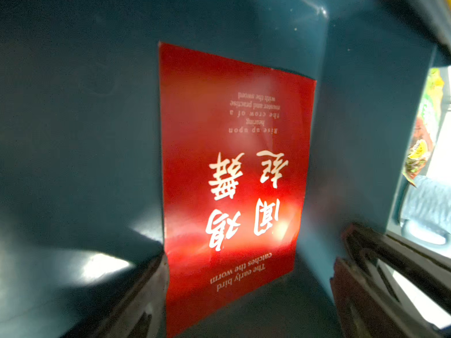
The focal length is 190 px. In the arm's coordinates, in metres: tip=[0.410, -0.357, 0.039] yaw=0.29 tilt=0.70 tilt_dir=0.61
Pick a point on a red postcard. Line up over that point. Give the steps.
Red postcard: pixel (237, 109)
Going straight down, the gripper lands at: (229, 247)
Error right in the picture ≈ 0.007 m
Error up in the picture ≈ 0.072 m
Picture right, in the arm's axes = (cos(yaw), sin(yaw)) = (cos(0.29), sin(0.29)) = (0.958, 0.286)
Picture up, in the arm's axes = (-sin(yaw), cos(yaw)) = (-0.286, 0.958)
Move = error right * picture right + error up * picture up = 0.007 * (0.958, 0.286) + 0.072 * (-0.286, 0.958) = (-0.014, 0.071) m
Goal = tip + move = (0.410, -0.357) + (-0.014, 0.071) = (0.396, -0.286) m
Length of the move = sqrt((-0.014)^2 + 0.071^2) = 0.072 m
Lined up before the move (within 0.02 m)? 0.072 >= 0.02, so no
